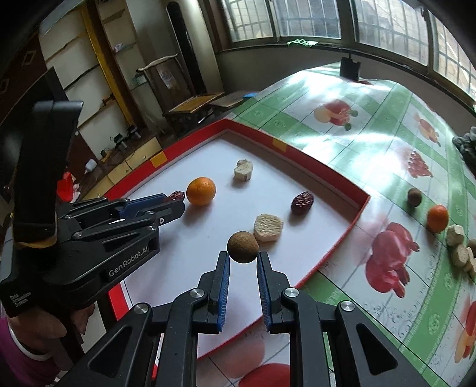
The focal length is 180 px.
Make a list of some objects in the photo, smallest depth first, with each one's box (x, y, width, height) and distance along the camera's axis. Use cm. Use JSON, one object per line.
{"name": "orange fruit", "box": [186, 177, 30, 29], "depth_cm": 19.3}
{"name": "red white tray", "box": [106, 119, 263, 237], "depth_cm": 23.5}
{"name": "wooden chair", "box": [137, 54, 86, 84], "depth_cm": 127.0}

